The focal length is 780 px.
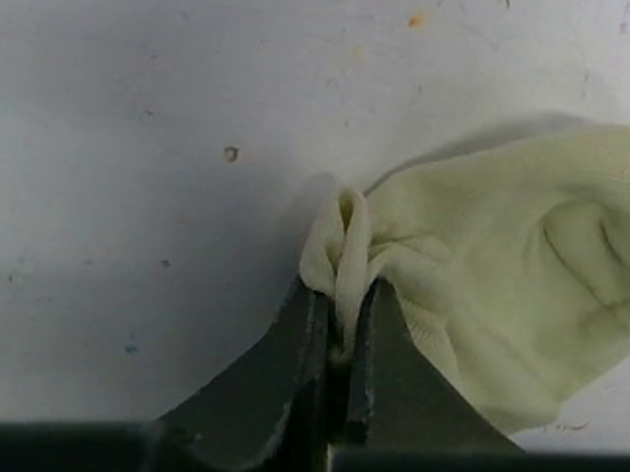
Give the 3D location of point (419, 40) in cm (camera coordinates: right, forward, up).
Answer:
(2.0, 14.8, 3.8)

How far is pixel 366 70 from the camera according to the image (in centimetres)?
14.5

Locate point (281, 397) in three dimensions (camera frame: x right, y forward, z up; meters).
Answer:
(-0.004, 0.088, -0.018)

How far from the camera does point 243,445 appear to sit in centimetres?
7.3

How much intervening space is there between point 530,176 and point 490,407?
60 mm

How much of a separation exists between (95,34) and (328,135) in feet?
0.151

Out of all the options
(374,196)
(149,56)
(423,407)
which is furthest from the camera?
(374,196)

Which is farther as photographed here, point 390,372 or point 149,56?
point 149,56

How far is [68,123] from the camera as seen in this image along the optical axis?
124mm

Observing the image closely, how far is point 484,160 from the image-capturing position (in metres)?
0.152

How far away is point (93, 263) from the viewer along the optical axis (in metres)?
0.135

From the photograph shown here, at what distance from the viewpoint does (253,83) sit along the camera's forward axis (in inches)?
5.35

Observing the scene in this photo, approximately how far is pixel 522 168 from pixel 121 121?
77mm

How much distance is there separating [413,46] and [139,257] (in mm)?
65

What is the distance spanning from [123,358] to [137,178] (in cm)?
3.4

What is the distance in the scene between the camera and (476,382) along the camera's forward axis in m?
0.177

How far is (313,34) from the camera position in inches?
5.40

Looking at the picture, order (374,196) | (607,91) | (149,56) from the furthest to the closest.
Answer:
(607,91) → (374,196) → (149,56)

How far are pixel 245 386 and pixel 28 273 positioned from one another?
0.056 m

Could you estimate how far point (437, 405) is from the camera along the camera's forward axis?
0.085 metres

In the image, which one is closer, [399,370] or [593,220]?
[399,370]

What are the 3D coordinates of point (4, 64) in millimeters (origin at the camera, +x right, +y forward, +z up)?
(-46, 117, 25)

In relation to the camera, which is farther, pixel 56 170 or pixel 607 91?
pixel 607 91
